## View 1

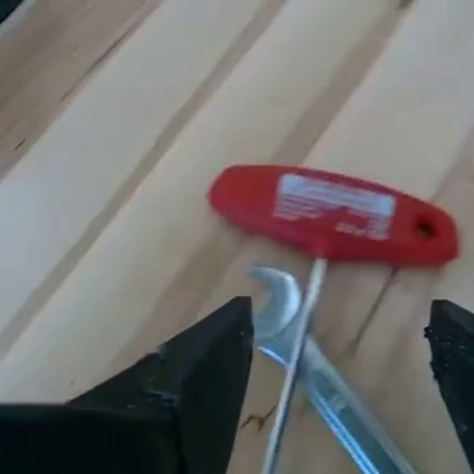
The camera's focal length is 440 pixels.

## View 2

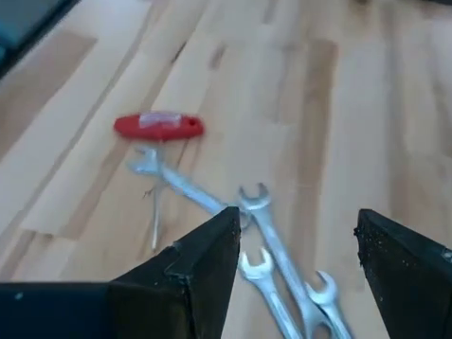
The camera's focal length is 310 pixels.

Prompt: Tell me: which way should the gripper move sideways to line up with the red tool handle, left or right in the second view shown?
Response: left

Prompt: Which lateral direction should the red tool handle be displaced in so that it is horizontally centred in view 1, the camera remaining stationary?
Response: left

